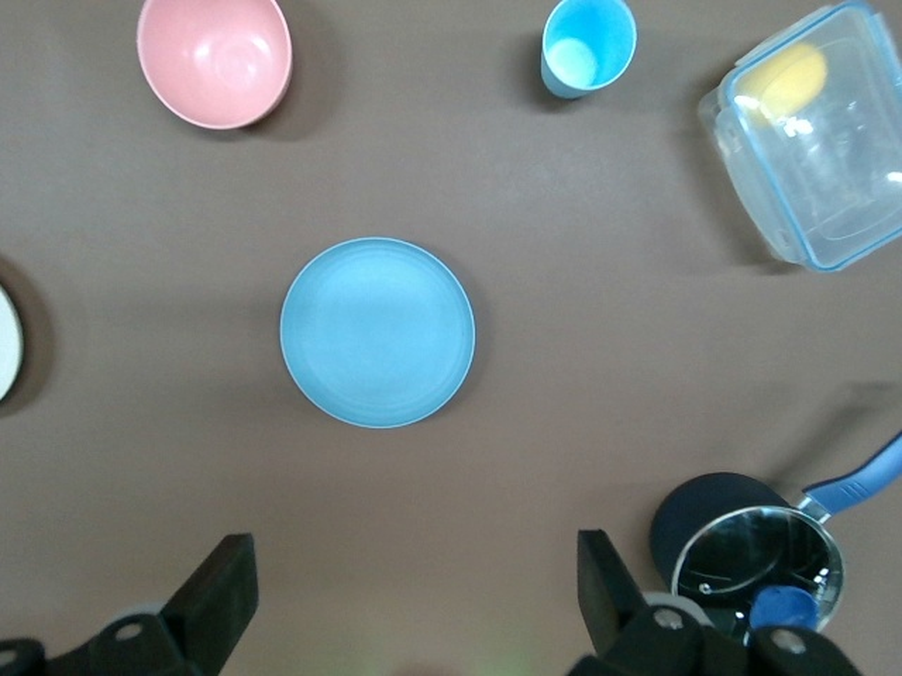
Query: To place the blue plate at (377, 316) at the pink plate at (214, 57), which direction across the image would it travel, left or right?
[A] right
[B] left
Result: [B]
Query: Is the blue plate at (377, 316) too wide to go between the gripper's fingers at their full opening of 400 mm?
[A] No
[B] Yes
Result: [A]
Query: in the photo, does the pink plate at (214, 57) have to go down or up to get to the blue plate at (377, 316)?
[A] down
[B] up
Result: [A]
